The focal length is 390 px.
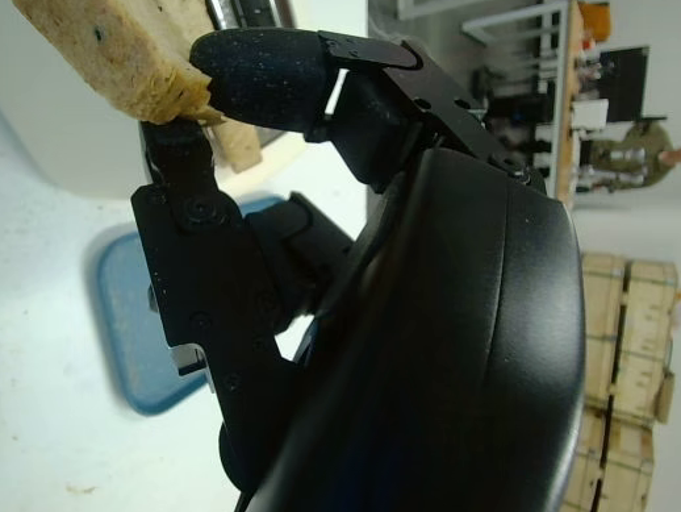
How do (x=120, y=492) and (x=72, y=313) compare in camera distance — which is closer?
(x=72, y=313)

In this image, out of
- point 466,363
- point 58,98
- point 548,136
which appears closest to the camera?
point 466,363

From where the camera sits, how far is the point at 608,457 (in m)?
2.804

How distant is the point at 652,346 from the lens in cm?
292.8

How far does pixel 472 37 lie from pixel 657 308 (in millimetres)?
2410

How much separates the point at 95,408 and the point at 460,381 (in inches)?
13.62

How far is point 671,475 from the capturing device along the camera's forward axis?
3.065 metres

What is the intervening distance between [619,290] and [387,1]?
2.522 metres

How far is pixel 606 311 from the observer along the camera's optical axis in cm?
304.5

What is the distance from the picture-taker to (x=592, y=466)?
285.8 cm

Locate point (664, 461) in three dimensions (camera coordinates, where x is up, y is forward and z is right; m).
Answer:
(-1.478, 3.073, 2.332)

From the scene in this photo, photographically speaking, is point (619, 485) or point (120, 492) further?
point (619, 485)

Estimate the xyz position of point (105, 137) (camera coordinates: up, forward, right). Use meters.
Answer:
(0.062, 0.193, -0.123)

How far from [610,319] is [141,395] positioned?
3442mm

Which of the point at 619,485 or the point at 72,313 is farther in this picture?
the point at 619,485

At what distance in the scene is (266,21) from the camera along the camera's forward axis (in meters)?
0.213

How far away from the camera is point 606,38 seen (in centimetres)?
375.0

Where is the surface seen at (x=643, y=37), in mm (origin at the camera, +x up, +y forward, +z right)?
(1953, 3653, 2702)

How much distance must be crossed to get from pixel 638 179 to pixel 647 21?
1.403 metres

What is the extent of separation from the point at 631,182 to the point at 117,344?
14.798 feet

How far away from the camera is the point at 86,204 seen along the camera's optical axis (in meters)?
0.281

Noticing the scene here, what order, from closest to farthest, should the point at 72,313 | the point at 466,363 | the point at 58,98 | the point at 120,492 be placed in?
the point at 466,363
the point at 58,98
the point at 72,313
the point at 120,492

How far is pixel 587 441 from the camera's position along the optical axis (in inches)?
115.03
